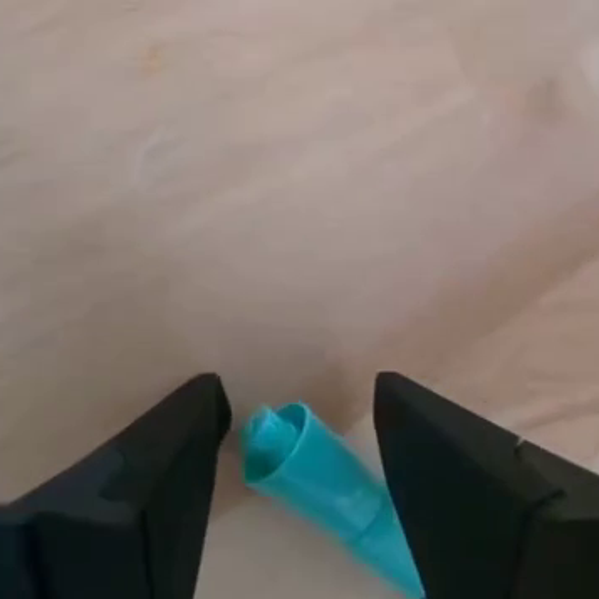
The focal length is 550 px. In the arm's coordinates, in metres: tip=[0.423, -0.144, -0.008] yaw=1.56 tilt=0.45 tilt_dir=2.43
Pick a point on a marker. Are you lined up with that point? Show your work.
Marker: pixel (321, 484)
Where the gripper would land: (299, 401)
Gap right in the image: about 0.000 m
Gap up in the image: about -0.014 m
Image right, in the arm's axes = (cos(yaw), sin(yaw)) = (cos(1.56), sin(1.56)) = (0.011, 1.000)
Image up, in the arm's axes = (-sin(yaw), cos(yaw)) = (-1.000, 0.011)
Move = gap right * image right + gap up * image up = 0.000 * (0.011, 1.000) + (-0.014) * (-1.000, 0.011) = (0.014, 0.000) m
Goal = tip + move = (0.423, -0.144) + (0.014, 0.000) = (0.437, -0.144) m
Length of the move = sqrt(0.014^2 + 0.000^2) = 0.014 m
Lined up (within 0.02 m)? 0.014 < 0.02, so yes
